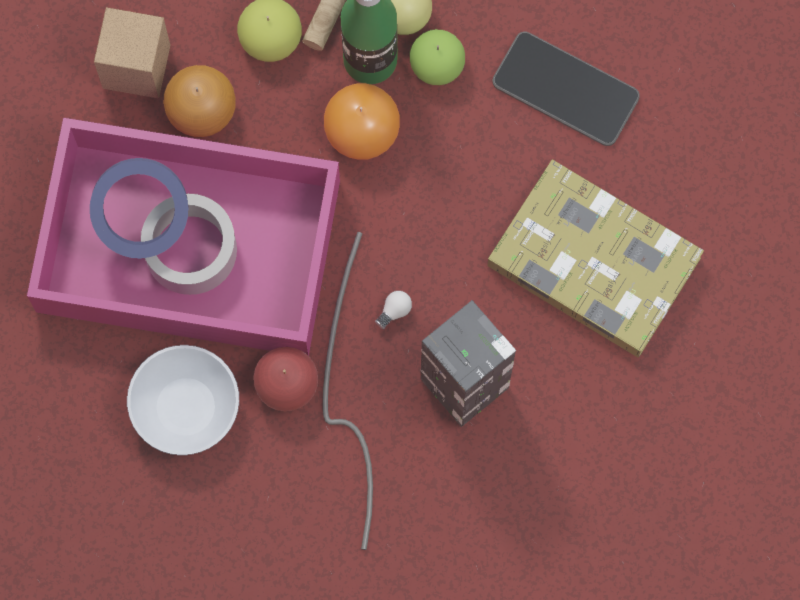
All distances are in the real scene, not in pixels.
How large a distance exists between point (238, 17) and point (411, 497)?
0.57 metres

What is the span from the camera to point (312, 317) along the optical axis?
296.8 centimetres

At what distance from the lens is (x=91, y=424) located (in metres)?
2.99

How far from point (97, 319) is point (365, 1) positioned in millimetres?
460

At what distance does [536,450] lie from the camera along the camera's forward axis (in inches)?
117.36

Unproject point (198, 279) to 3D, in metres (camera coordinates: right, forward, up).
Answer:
(-0.215, 2.973, 0.022)

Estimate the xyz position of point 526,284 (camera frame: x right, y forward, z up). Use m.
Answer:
(0.137, 3.002, 0.017)

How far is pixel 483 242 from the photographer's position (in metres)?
3.04

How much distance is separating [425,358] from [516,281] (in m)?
0.19

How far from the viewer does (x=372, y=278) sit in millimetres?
3026

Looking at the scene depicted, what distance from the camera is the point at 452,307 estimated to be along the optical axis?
9.902 ft

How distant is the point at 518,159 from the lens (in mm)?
3057

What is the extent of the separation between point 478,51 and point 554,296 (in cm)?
30.0

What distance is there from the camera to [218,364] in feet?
9.74
